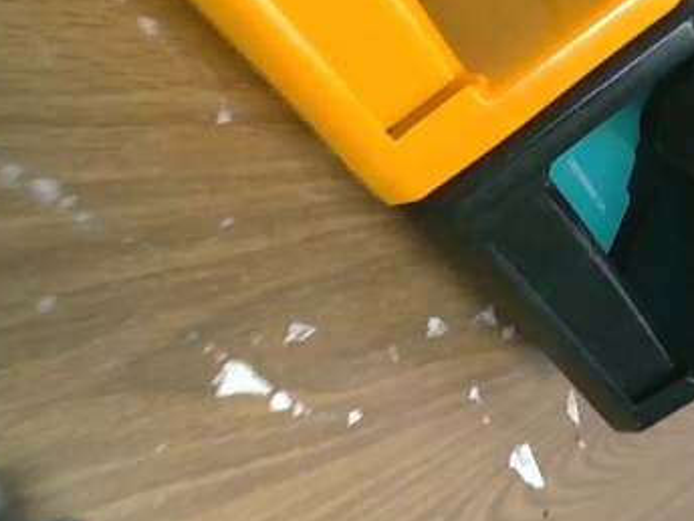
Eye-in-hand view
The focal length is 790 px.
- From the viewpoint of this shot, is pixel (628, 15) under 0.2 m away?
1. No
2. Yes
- 2
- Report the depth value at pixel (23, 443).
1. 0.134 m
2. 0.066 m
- 1
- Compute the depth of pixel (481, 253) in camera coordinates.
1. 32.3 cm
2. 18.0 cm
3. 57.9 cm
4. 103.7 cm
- 2
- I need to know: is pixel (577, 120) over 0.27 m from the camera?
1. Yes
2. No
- 2
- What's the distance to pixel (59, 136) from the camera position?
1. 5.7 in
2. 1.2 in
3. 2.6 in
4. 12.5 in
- 1
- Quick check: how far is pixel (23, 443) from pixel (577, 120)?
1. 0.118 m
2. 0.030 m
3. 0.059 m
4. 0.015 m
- 1
